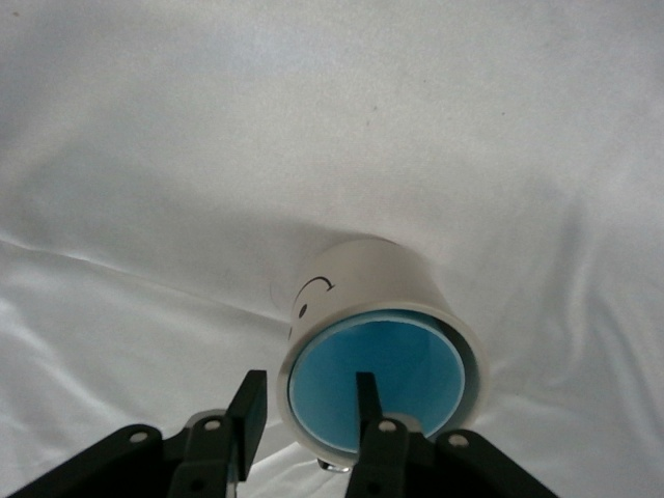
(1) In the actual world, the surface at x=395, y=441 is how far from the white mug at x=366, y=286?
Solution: 3.0 in.
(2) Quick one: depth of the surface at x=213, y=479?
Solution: 3.4 in.
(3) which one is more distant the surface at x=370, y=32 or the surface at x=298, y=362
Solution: The surface at x=370, y=32.
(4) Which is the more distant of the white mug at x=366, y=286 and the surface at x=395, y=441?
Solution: The white mug at x=366, y=286.
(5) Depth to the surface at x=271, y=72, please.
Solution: 7.9 in.
